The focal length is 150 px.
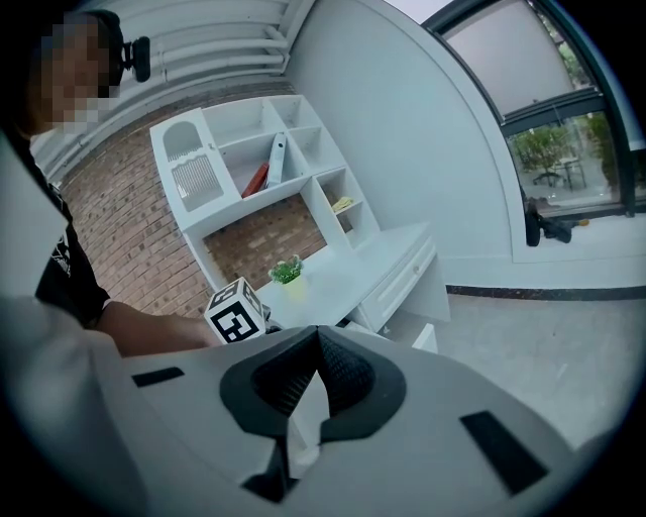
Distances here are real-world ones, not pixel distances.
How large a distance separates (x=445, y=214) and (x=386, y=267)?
2.391 ft

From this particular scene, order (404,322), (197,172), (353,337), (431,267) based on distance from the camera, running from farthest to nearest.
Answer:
(404,322), (431,267), (197,172), (353,337)

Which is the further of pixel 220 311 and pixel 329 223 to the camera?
pixel 329 223

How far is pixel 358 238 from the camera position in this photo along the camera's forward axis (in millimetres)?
1134

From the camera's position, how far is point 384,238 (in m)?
0.836

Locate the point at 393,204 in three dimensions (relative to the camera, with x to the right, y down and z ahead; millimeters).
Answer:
(581, -388, 1105)

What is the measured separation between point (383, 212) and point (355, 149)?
1.863ft

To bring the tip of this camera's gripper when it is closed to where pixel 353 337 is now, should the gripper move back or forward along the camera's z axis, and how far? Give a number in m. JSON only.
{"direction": "back", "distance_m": 0.022}

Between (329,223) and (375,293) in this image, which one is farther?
(329,223)

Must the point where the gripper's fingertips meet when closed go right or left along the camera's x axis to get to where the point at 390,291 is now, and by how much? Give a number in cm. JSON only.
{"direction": "right", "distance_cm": 25.9}

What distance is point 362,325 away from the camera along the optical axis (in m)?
0.493

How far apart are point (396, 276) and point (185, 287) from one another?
3.692ft

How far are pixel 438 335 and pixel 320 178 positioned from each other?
129.2 cm

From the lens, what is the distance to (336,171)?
892 mm

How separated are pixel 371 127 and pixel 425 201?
65.0cm

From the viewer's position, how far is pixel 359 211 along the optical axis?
101.3 cm

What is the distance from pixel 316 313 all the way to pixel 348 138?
4.286 feet

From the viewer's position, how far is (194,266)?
768 mm

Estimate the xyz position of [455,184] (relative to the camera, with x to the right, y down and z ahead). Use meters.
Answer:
(0.814, -0.415, 0.685)

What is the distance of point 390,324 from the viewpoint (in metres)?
1.128

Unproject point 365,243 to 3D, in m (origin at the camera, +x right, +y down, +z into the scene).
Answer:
(0.290, -0.061, 0.930)

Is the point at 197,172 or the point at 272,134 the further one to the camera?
the point at 272,134

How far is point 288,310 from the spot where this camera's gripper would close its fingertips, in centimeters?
54.0

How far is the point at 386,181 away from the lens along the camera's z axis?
3.443 ft

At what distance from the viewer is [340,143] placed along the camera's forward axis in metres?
1.151

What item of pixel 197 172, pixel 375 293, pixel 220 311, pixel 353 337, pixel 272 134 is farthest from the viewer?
pixel 272 134

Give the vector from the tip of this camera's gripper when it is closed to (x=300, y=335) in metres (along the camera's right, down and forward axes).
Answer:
(-0.006, 0.002, -0.013)
